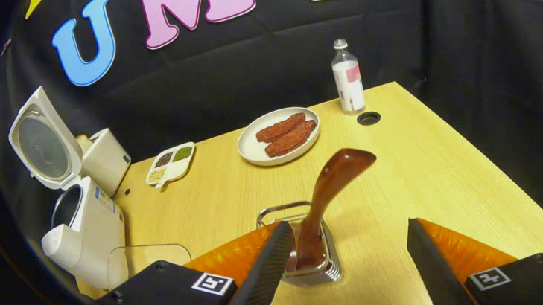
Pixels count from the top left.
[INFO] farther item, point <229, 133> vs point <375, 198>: point <229, 133>
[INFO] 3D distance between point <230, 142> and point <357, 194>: 0.382 m
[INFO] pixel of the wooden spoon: <326, 196>
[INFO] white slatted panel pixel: not in the image
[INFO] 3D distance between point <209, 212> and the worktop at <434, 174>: 0.402 m
